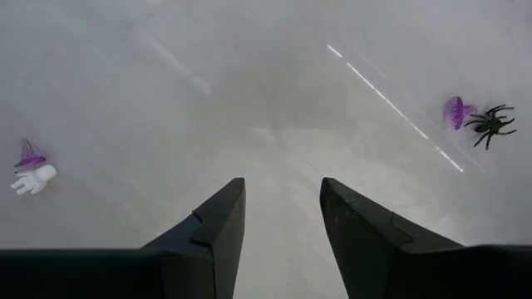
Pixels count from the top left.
After the wrist spins the camera 180 degrees about its viewing axis, where does the black spider appear, right or left?
(1) right
(2) left
2
Swinging the camera left or right would put the black spider closer to the centre of view. Which is it?
(1) right
(2) left
1
